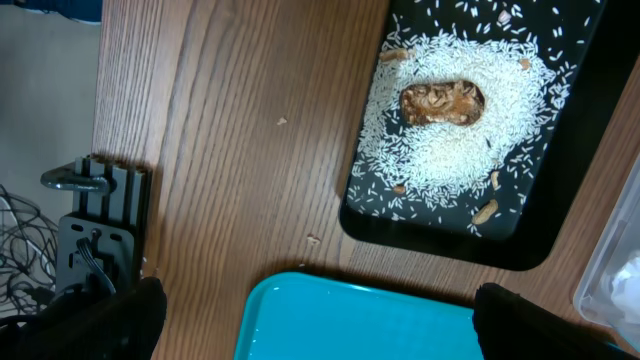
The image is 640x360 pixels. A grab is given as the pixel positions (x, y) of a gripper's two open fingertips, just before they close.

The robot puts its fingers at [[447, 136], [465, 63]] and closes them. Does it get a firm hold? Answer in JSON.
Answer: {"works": true}

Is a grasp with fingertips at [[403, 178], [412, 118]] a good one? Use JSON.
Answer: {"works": false, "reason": "finger_hits_object"}

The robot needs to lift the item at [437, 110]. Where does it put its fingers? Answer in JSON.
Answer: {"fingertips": [[446, 149], [449, 52]]}

